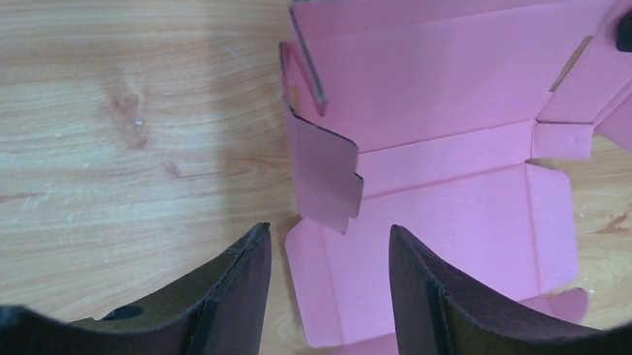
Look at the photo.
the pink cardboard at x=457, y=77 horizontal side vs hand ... Right.
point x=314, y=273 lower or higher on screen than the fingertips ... Lower.
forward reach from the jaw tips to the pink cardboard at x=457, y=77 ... 2.4 inches.
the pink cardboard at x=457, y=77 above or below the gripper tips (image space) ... Above.
